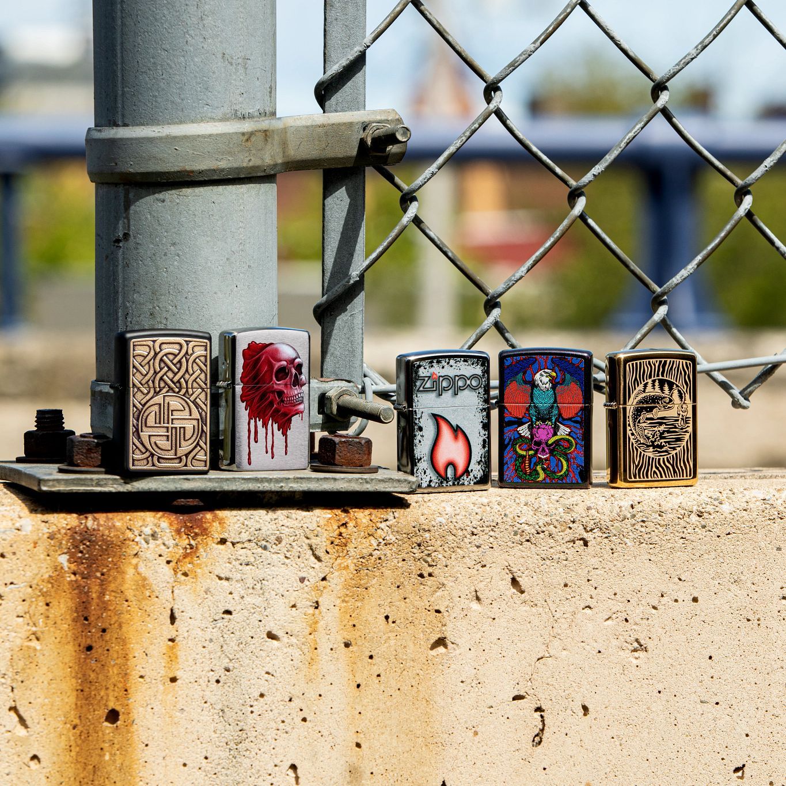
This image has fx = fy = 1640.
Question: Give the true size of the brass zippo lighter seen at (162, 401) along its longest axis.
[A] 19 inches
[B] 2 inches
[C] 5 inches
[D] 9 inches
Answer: [B]

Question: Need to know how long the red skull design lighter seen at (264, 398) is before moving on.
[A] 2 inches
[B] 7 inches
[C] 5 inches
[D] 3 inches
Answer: [A]

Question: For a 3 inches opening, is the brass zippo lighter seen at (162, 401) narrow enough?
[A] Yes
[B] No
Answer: [A]

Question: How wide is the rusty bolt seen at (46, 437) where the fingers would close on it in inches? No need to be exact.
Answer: 1 inch

